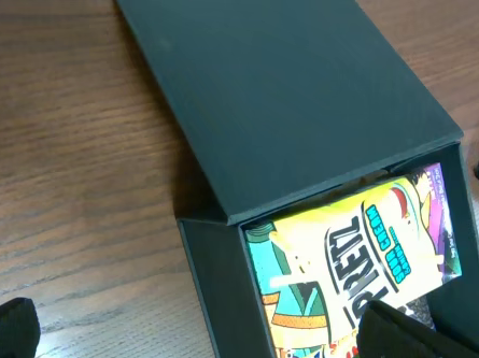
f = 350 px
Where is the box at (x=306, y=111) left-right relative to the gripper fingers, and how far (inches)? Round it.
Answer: 3 inches to the right
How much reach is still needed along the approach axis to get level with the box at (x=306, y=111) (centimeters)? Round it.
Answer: approx. 15 centimeters
